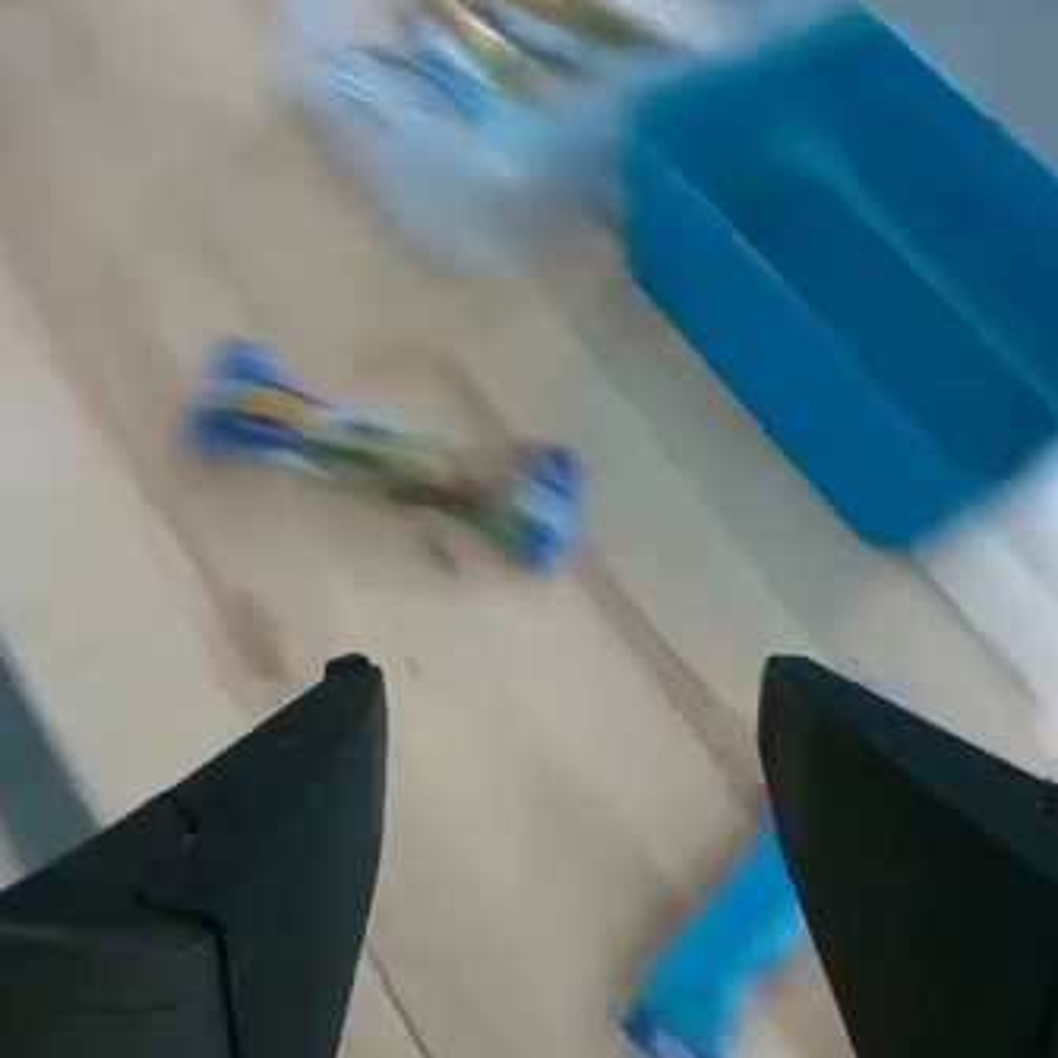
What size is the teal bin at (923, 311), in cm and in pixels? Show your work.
Actual size ≈ 19.1 cm
Opposite edges: (720, 66), (1046, 444)
Size in pixels = √((1046 − 720)² + (444 − 66)²) = 499 px
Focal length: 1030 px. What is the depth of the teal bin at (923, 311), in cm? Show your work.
Depth = focal length × actual size / size in pixels = 1030 × 19.1 / 499 = 39.4 cm
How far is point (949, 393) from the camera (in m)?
0.40
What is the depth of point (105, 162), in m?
0.41
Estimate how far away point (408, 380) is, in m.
0.38
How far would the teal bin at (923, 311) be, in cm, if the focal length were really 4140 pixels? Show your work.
Depth = focal length × actual size / size in pixels = 4140 × 19.1 / 499 = 158.5 cm
